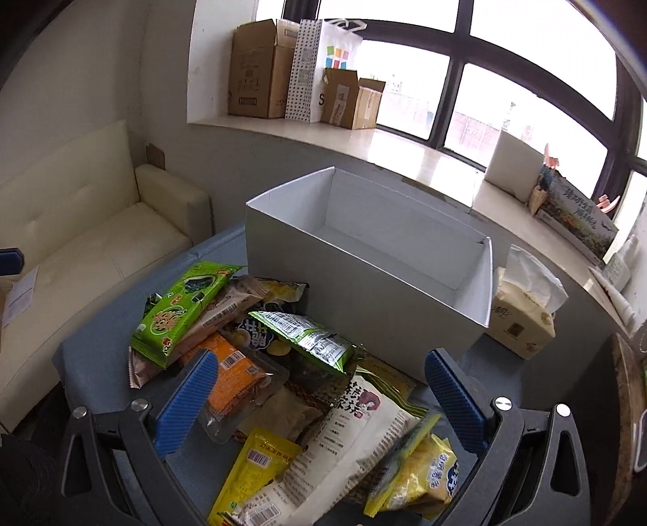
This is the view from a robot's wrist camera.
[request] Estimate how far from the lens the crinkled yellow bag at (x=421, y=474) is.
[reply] 0.144 m
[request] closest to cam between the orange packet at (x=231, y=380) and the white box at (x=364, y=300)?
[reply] the orange packet
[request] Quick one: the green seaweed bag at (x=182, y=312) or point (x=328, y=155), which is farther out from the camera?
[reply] point (x=328, y=155)
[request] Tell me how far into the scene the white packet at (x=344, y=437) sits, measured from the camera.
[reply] 0.152 m
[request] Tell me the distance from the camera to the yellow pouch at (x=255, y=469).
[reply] 0.162 m
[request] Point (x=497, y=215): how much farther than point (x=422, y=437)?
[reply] 0.219 m
